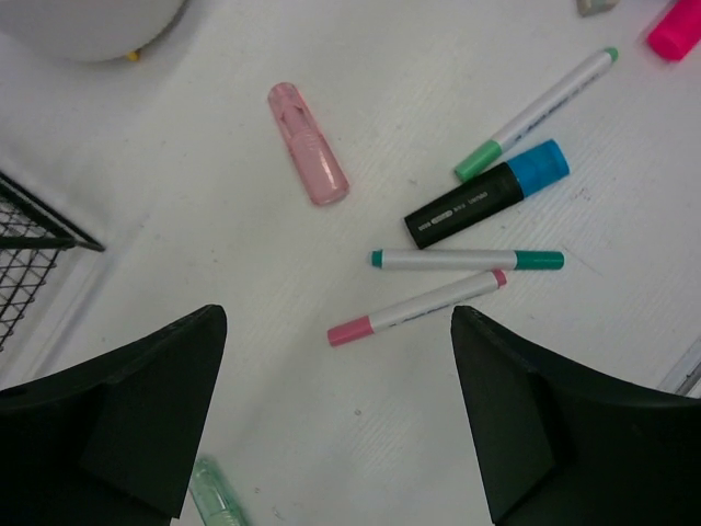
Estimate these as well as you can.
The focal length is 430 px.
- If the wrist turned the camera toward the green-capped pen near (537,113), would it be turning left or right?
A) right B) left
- A
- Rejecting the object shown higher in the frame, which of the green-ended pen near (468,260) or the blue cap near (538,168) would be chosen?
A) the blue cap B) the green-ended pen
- B
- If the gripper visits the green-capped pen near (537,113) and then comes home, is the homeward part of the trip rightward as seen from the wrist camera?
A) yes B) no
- B
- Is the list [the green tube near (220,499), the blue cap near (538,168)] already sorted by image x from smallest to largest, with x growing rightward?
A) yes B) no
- A
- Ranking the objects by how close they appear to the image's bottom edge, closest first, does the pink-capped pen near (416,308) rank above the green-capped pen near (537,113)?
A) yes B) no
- A
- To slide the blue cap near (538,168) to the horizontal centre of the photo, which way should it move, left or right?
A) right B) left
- B
